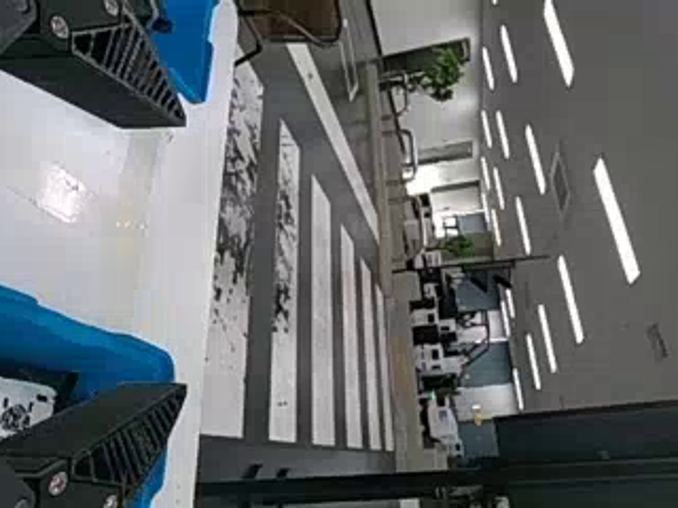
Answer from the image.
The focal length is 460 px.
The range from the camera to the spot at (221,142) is 0.8 m.
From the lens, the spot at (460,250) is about 9.2 m away.
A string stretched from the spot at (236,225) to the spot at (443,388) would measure 8.3 m.
